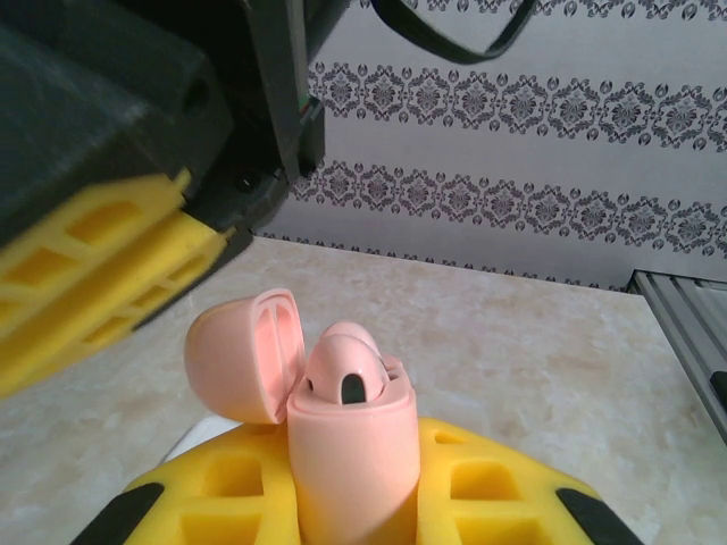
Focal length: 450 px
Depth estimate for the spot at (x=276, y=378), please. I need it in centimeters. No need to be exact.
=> ~7 cm
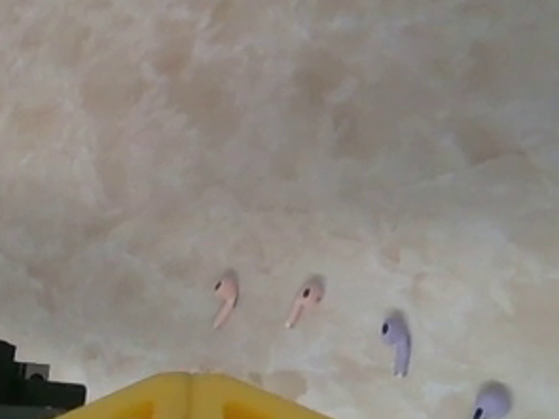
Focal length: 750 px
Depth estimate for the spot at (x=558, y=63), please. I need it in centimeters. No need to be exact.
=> ~47 cm
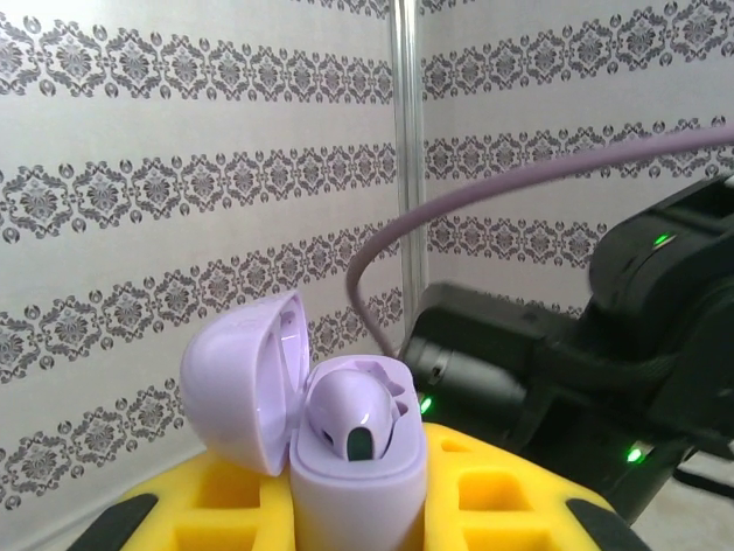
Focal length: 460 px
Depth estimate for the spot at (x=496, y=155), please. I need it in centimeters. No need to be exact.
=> ~74 cm
